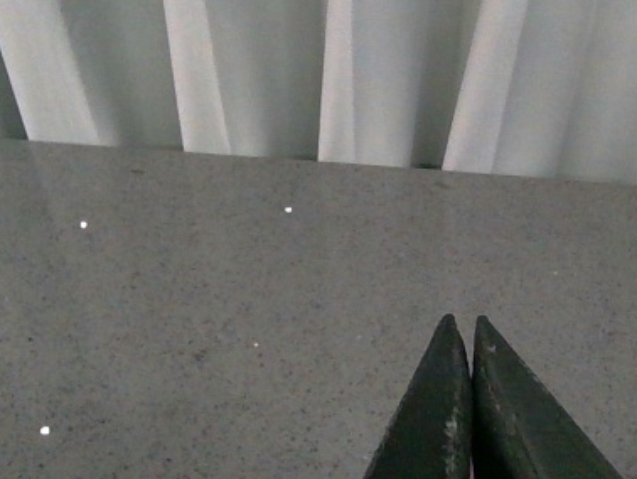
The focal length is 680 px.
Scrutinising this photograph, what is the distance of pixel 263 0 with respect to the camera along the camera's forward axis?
566 mm

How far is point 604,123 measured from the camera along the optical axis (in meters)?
0.587

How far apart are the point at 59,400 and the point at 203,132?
11.40 inches

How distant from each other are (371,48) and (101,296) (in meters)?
0.284

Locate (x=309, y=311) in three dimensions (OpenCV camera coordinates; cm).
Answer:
(-0.5, 5.1, 49.1)

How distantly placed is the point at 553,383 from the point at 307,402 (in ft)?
0.518

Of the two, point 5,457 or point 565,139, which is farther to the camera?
point 565,139

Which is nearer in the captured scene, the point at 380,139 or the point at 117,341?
the point at 117,341

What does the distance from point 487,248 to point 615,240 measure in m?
0.111

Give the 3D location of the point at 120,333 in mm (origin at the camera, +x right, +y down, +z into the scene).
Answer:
(-134, 63, 481)

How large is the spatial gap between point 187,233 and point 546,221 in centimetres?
30.5

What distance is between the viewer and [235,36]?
570 mm

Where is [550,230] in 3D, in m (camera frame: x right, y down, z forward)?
(0.198, -0.008, 0.557)

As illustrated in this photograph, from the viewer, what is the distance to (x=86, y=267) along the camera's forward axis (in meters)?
0.541

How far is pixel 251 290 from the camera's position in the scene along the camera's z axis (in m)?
0.511

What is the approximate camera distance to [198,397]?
433 millimetres

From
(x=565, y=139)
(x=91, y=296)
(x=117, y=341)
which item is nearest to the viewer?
(x=117, y=341)

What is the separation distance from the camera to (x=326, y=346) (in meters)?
0.463

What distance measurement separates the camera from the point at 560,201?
0.591m

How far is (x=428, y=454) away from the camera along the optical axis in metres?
0.070

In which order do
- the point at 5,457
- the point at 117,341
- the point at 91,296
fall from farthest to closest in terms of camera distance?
the point at 91,296
the point at 117,341
the point at 5,457

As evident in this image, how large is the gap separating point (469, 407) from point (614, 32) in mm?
540

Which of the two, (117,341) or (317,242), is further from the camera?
(317,242)
